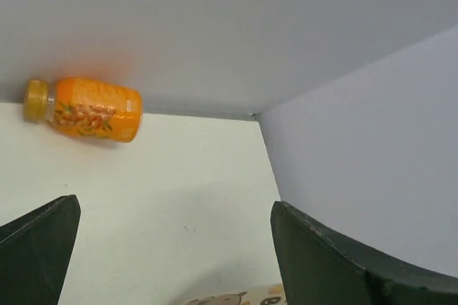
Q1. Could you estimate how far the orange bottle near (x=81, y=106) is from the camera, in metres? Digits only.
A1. 0.359

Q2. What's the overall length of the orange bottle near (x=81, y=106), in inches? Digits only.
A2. 4.6

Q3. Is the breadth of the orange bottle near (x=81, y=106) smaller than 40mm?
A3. no

